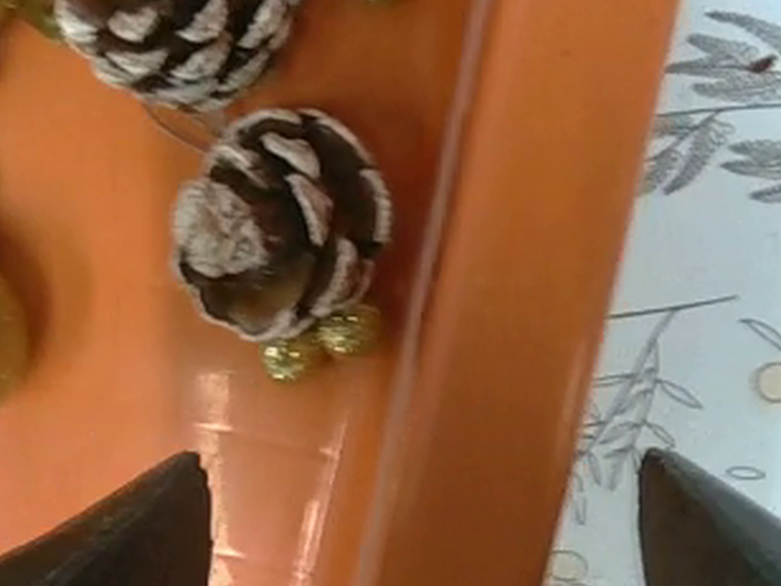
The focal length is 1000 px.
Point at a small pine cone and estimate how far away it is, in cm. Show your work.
Location: (282, 227)
Edges: (186, 281), (371, 165)
Size in pixels = sqrt((371 - 186)^2 + (281 - 165)^2) = 218 px
Real size: about 3.7 cm
Depth = focal length * real size / size in pixels = 1000 * 3.7 / 218 = 17.0 cm
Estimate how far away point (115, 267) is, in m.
0.203
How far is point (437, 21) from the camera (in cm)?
18.8
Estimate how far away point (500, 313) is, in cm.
9.2
